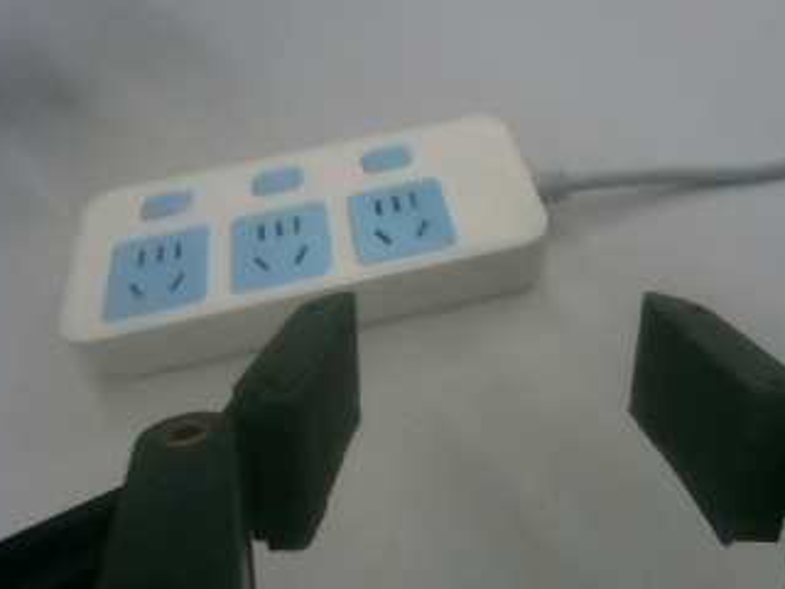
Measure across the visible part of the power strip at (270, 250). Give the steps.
Real span ≈ 16.3 cm
Opposite edges: (68, 294), (533, 194)
Apparent span = √((533 - 68)² + (294 - 194)²) = 476 px
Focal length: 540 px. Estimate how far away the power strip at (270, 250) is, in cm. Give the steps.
Depth = focal length × real span / apparent span = 540 × 16.3 / 476 = 18.5 cm
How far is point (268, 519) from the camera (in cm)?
7.2
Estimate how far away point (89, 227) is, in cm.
19.6
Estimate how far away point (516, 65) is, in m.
0.28
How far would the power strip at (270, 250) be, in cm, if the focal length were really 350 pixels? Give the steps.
Depth = focal length × real span / apparent span = 350 × 16.3 / 476 = 12.0 cm
